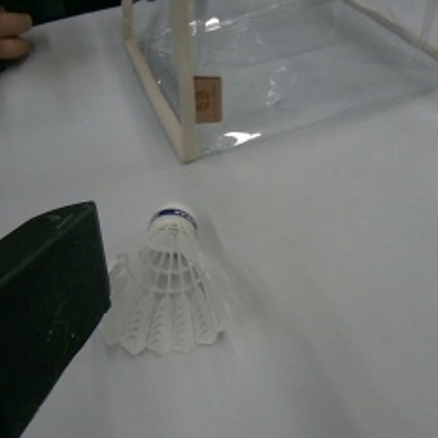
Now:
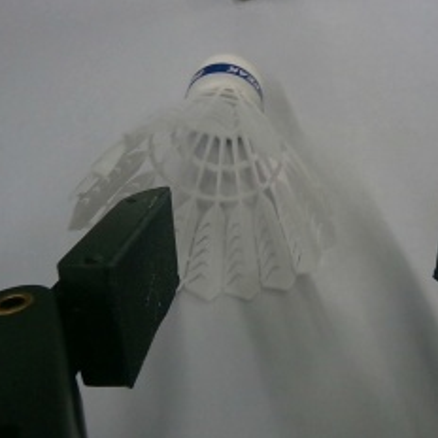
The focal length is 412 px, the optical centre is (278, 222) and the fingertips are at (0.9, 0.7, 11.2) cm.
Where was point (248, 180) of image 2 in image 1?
[187, 278]
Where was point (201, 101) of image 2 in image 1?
[157, 233]
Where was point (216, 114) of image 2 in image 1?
[167, 238]
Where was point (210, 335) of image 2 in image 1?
[163, 377]
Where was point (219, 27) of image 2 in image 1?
[170, 182]
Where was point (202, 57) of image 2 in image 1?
[158, 203]
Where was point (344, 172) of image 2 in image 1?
[248, 269]
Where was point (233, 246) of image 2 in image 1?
[178, 320]
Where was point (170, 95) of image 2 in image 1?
[136, 227]
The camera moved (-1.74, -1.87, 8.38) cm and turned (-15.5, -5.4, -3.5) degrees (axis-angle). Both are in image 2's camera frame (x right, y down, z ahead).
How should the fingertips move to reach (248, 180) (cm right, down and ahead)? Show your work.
In image 1: (187, 278)
Lens distortion: small
Corrected for the turn = (187, 278) rotated by (15.5, 5.4, 3.5) degrees = (227, 161)
Parallax in x = 227 - 248 = -21 px
Pixels from centre = 227 - 278 = -51 px
Depth = (focal length * move right - pixels from centre * move ahead) / parallax = (412 * (-1.74) - (-51) * 8.38) / (-21) = (-716.88 - (-427.38)) / (-21) = -289.5 / (-21) = 13.8 cm
Right of the camera = (x - centre x) * depth / focal length = (248 - 278) * 13.8 / 412 = -1.0 cm
Down from the camera = (y - centre y) * depth / focal length = (180 - 222) * 13.8 / 412 = -1.4 cm
From the fingertips = (right, down, depth) - fingertips = (-1.0, -1.4, 13.8) - (0.9, 0.7, 11.2) = (-1.9, -2.1, 2.6) cm
Between the fingers? no
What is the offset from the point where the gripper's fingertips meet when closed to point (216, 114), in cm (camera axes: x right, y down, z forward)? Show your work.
In image 1: (167, 238)
Lens distortion: small
Corrected for the turn = (167, 238) rotated by (15.5, 5.4, 3.5) degrees = (208, 120)
Parallax in x = 208 - 216 = -8 px, too small to triangulate
Depth by eye ~ 14.9 cm
Right of the camera = (x - centre x) * depth / focal length = (216 - 278) * 14.9 / 412 = -2.2 cm
Down from the camera = (y - centre y) * depth / focal length = (114 - 222) * 14.9 / 412 = -3.9 cm
From the fingertips = (right, down, depth) - fingertips = (-2.2, -3.9, 14.9) - (0.9, 0.7, 11.2) = (-3.1, -4.6, 3.7) cm
Between the fingers? no
